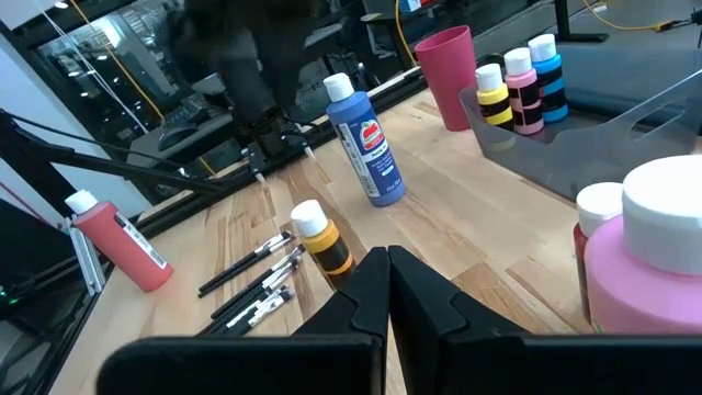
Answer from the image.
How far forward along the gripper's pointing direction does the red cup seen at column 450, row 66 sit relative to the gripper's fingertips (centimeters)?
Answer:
41.1 cm.
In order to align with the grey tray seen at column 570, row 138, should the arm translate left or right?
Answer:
The answer is right.
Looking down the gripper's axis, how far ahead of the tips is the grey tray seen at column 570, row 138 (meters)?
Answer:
Approximately 0.195 m.
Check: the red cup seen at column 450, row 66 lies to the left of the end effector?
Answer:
No.
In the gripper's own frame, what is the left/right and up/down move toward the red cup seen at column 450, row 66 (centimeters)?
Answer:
It's 11.0 cm right and 5.5 cm up in the gripper's frame.
